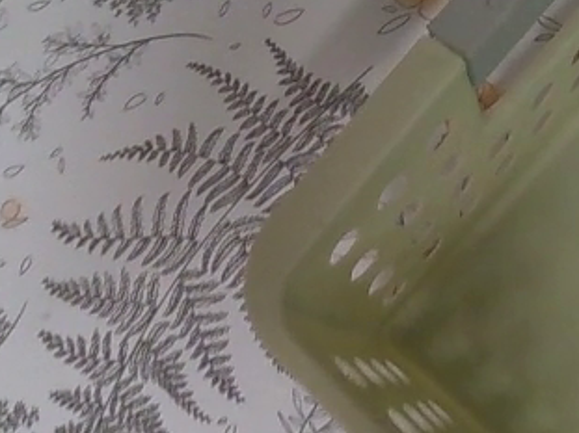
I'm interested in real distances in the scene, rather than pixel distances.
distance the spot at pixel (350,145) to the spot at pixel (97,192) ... 14cm.
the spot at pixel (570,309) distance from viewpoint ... 19cm.
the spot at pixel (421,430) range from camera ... 14cm.
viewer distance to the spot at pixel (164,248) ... 24cm.
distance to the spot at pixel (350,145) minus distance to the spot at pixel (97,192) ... -11cm.
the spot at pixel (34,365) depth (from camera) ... 24cm.
